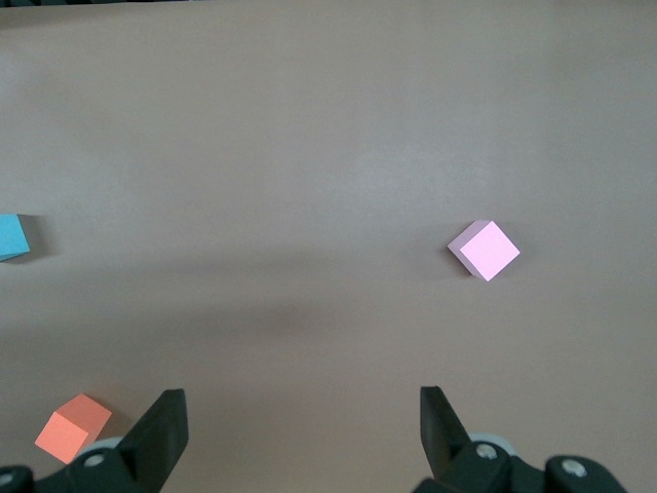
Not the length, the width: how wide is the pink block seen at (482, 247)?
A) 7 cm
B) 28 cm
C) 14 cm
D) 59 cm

A) 7 cm

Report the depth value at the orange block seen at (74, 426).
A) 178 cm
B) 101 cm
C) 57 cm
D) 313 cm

C) 57 cm

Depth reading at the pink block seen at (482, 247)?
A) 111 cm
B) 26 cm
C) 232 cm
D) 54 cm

D) 54 cm

